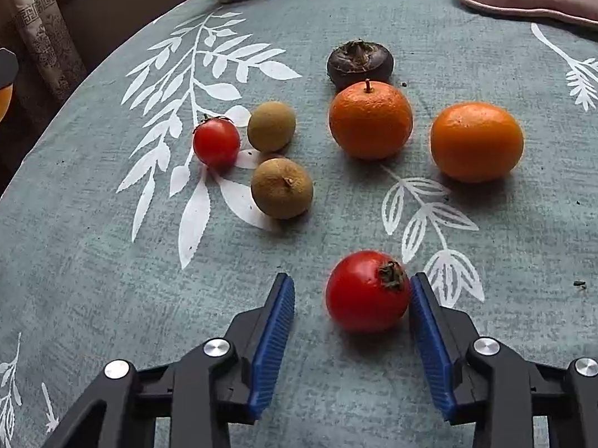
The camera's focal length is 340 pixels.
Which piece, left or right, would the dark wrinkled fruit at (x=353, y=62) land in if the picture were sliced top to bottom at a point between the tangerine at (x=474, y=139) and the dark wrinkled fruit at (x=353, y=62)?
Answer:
left
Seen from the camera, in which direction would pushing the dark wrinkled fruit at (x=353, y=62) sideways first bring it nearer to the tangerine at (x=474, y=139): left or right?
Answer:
right
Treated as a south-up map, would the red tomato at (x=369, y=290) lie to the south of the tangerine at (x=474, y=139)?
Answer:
no
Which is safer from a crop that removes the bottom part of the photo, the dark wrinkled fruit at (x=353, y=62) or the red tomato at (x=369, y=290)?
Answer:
the dark wrinkled fruit
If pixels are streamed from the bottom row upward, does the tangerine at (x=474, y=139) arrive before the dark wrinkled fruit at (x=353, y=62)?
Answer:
yes
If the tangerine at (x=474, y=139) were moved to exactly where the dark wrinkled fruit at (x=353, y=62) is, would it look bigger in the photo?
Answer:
no
